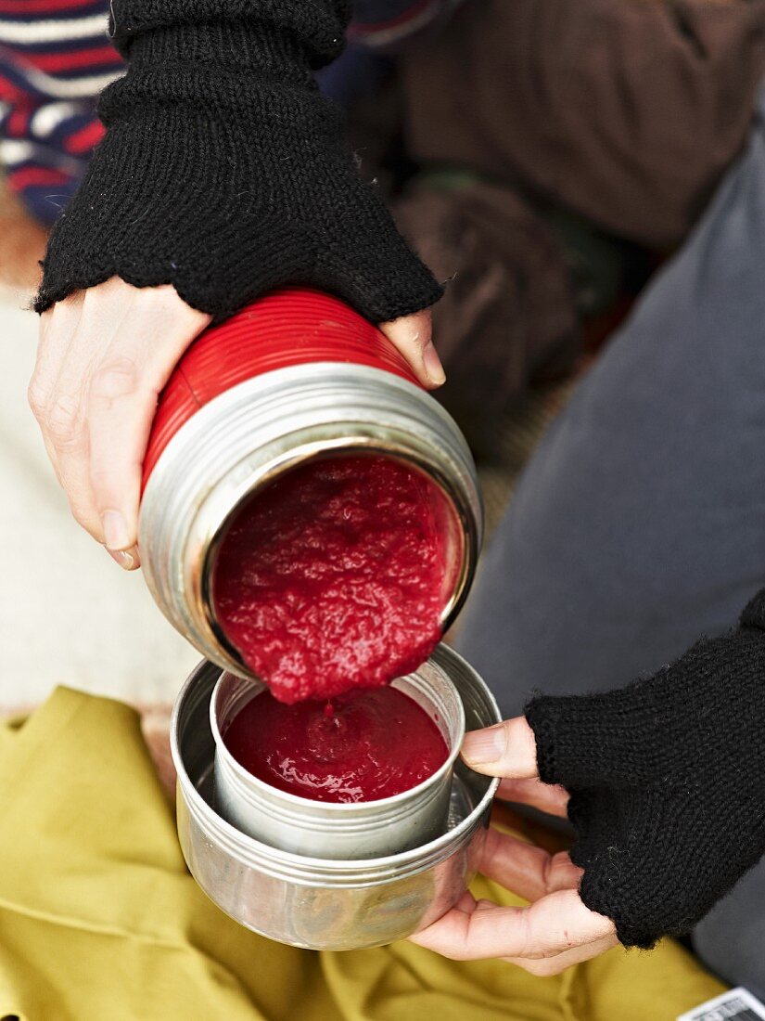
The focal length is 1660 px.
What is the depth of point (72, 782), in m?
0.648
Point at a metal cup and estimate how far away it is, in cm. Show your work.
Location: (326, 881)
Edge pixels: (180, 833), (477, 857)
Size in pixels = √((477 − 180)² + (857 − 833)²) = 298 px
Physical size ≈ 9.8 cm
Depth = focal length × physical size / size in pixels = 1660 × 9.8 / 298 = 54.6 cm
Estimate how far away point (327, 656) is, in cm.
51.4
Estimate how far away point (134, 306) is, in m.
0.538
